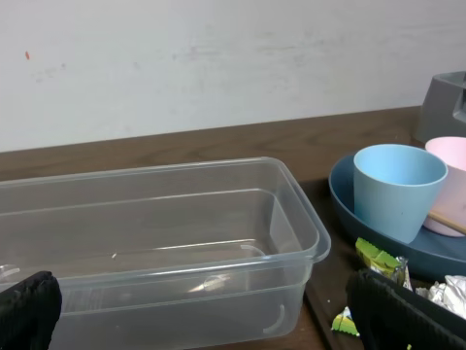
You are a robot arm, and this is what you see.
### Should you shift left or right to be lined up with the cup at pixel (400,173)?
The answer is right.

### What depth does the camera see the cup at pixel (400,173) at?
I'd say 32.3 cm.

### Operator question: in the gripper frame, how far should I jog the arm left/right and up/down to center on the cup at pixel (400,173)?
Go 20.5 cm right and 6.8 cm down.

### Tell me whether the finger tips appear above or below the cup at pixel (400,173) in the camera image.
The finger tips appear below the cup at pixel (400,173) in the camera image.

